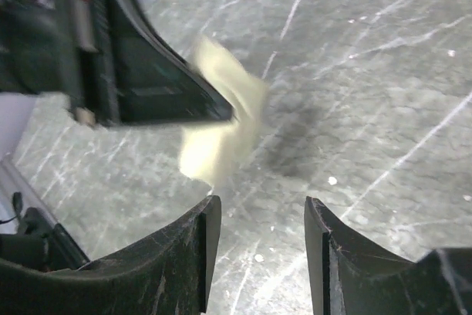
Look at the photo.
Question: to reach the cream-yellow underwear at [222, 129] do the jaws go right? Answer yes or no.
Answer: no

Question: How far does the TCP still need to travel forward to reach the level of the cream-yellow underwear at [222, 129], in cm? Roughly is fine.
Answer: 10

